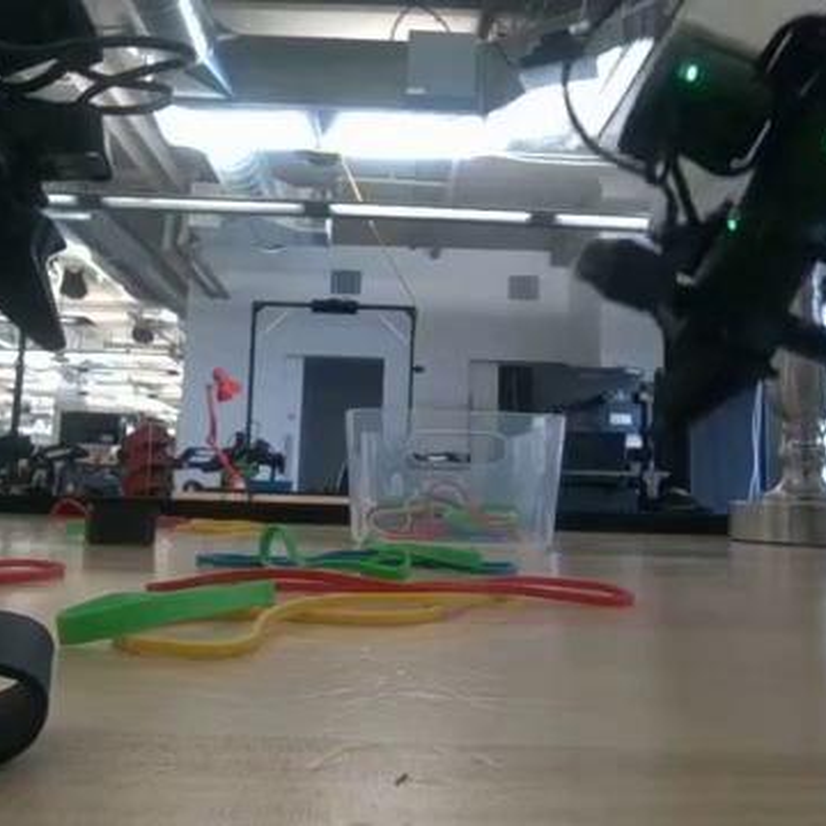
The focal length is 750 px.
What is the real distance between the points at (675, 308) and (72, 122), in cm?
36.1
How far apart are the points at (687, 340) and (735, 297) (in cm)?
3.5
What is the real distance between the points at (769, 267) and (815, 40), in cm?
11.4
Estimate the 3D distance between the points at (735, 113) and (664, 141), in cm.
3.9
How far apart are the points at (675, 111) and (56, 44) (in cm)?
35.4
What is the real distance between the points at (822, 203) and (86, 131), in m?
0.403
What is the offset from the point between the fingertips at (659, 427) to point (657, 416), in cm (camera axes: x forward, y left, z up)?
-0.6, 0.4, 0.8
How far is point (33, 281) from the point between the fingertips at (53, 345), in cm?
3.8
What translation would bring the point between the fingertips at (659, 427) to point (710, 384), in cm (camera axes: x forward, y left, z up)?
-3.3, -1.9, 2.7
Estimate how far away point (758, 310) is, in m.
0.424
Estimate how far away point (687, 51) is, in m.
0.401
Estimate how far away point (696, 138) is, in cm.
40.8
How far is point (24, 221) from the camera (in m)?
0.410
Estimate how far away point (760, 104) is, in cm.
39.1
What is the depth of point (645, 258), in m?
0.441
